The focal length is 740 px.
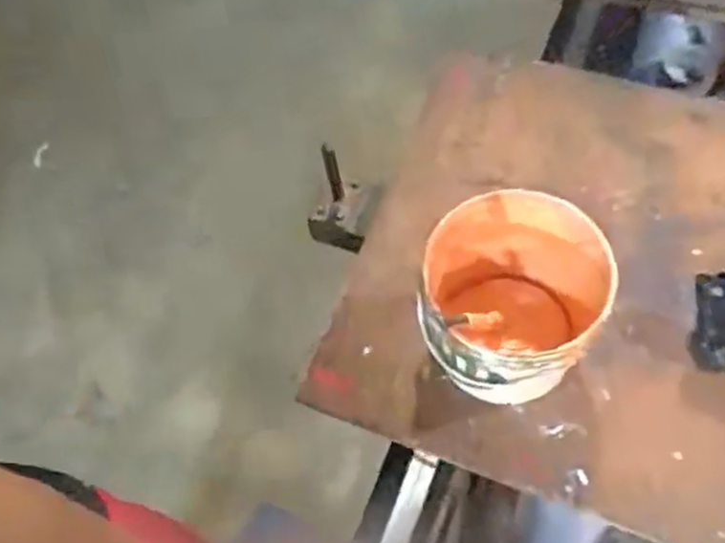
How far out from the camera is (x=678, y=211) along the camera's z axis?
651 millimetres

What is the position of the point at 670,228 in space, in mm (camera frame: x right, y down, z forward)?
(256, -36, 643)

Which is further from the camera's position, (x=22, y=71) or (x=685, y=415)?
(x=22, y=71)

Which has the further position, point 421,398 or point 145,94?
point 145,94

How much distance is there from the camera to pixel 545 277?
2.013 ft

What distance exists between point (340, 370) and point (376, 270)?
94 millimetres

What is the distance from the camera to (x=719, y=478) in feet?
1.814

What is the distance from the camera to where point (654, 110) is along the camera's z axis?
695 millimetres

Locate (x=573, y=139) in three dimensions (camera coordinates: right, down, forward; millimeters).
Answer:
(191, -120, 695)

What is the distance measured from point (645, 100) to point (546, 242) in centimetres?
21.7

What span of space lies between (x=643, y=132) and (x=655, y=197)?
2.49 inches

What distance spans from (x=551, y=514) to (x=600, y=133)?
722mm

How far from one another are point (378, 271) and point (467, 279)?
7.6cm

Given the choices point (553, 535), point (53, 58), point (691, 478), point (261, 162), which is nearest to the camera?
point (691, 478)

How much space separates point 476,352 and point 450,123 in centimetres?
33.5

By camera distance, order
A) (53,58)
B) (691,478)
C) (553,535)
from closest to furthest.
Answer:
1. (691,478)
2. (553,535)
3. (53,58)

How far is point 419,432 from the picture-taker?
0.582 meters

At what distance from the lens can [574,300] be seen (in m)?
0.618

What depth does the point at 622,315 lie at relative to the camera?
62.2cm

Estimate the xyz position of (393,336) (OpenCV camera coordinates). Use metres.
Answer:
(0.025, 0.054, 0.614)

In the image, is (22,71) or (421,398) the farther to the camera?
(22,71)

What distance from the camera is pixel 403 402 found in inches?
23.24

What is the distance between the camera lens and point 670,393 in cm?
59.2
